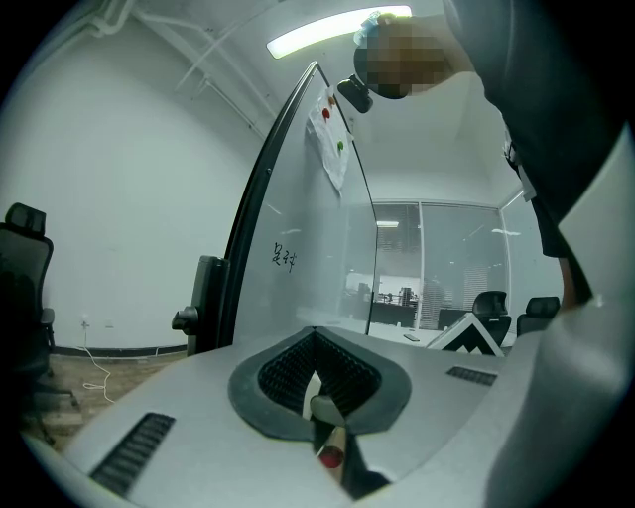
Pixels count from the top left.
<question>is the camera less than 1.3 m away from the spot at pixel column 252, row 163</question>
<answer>no</answer>
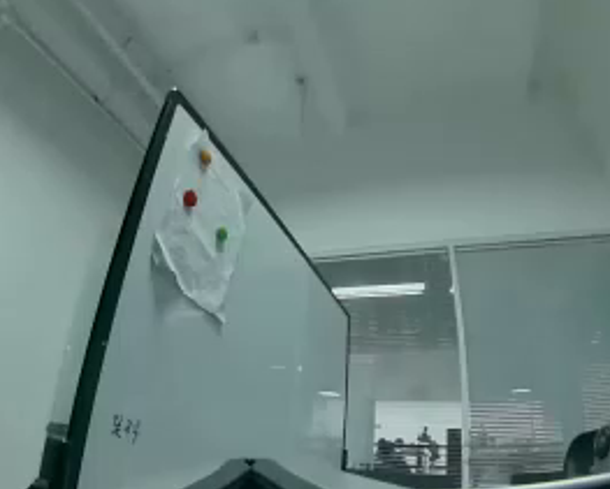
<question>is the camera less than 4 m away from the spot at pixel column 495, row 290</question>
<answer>yes</answer>
